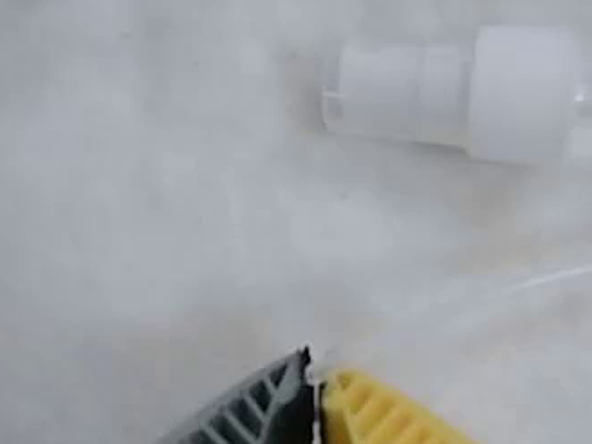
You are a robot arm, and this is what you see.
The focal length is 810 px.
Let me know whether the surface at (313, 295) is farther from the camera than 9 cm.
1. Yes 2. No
1.
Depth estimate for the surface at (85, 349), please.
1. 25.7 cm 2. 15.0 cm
2.
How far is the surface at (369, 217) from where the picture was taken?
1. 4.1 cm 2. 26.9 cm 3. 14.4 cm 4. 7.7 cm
3.
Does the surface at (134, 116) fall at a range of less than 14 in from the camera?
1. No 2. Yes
2.
